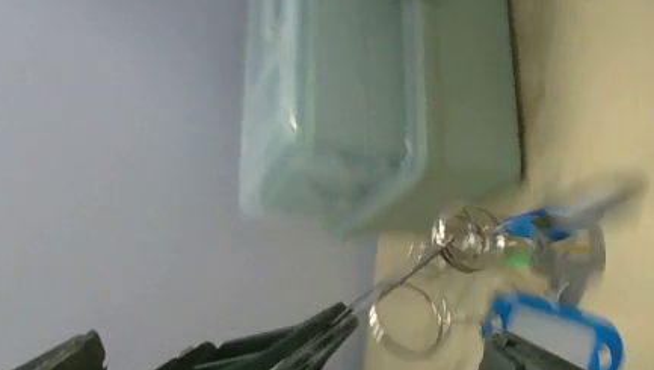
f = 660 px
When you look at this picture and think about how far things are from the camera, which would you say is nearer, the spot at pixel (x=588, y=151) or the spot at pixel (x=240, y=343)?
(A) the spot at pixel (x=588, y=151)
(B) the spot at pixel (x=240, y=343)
(B) the spot at pixel (x=240, y=343)

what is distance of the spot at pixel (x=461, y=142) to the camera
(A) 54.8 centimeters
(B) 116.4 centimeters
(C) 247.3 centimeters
(A) 54.8 centimeters

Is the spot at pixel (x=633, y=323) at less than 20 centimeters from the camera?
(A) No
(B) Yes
(A) No

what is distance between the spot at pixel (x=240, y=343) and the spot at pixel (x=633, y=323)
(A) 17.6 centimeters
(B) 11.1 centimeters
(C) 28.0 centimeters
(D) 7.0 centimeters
(C) 28.0 centimeters

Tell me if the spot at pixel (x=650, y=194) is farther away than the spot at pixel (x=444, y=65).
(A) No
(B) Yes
(A) No

